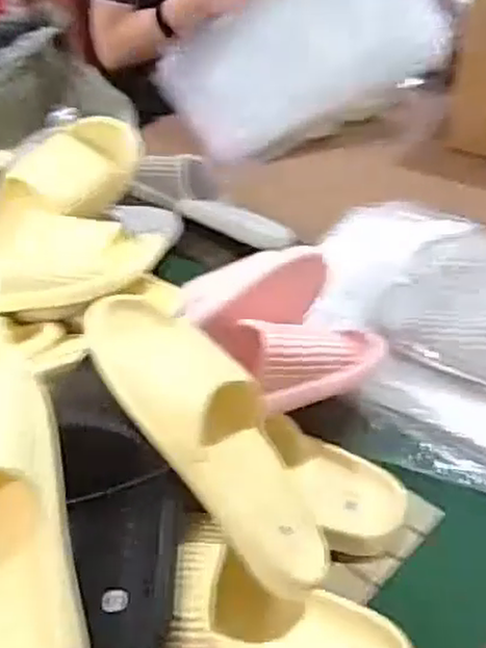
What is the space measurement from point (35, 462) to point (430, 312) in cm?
41.5

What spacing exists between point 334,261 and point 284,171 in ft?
1.202

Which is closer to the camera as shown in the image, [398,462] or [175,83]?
[398,462]

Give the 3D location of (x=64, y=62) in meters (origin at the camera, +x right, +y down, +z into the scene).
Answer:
(-0.351, -0.513, 1.423)

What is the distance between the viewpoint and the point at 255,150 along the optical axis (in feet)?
3.806

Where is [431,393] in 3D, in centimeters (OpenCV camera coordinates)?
(17.8, 6.6, 68.9)

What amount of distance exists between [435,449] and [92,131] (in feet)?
1.612

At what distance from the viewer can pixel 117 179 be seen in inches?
31.85

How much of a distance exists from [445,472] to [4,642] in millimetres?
376

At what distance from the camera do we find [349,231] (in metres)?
0.880

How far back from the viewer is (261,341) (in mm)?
597

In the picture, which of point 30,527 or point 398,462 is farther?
point 398,462

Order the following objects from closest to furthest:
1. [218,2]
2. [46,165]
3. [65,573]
1. [65,573]
2. [46,165]
3. [218,2]

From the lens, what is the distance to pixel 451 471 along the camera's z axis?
0.632 meters

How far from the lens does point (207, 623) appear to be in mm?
484

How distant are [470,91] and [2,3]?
2.062 meters

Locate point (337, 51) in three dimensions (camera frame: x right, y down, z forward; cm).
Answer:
(14.6, -42.0, 111.5)

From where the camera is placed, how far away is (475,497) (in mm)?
615

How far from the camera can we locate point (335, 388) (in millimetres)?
622

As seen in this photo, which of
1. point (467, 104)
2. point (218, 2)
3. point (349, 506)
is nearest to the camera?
point (349, 506)

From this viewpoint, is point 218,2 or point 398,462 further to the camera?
point 218,2

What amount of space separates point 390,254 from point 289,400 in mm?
315

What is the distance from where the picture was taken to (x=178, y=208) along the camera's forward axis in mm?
889
